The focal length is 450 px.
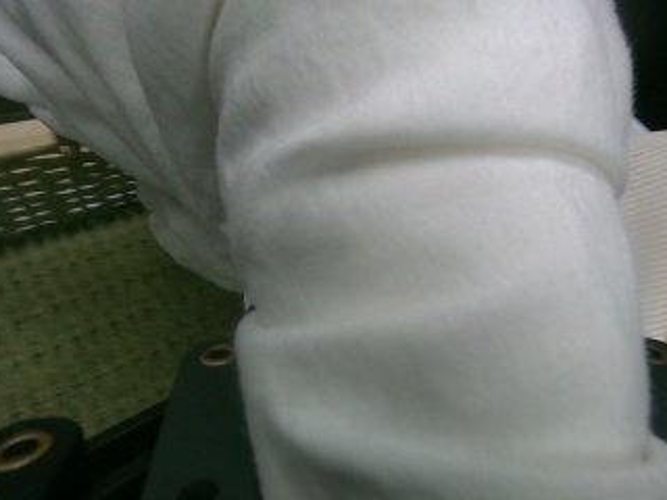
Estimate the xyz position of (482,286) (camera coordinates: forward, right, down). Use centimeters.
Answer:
(6.0, 2.0, 0.5)

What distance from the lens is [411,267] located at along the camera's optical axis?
63 mm

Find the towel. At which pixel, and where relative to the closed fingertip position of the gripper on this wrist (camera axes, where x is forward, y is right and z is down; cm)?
(424, 259), offset (-4.9, -0.5, -0.6)

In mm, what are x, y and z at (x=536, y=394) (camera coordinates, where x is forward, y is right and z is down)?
(57, 26, 19)

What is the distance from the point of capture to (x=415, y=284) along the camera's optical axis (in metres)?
0.063

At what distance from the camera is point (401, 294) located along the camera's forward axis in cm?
6.4

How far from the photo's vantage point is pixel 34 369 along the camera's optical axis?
0.904 feet

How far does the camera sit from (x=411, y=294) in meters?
0.063

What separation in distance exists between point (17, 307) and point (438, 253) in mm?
313

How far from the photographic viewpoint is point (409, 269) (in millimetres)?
64

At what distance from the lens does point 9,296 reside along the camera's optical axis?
0.968 feet

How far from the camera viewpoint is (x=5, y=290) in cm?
29.6
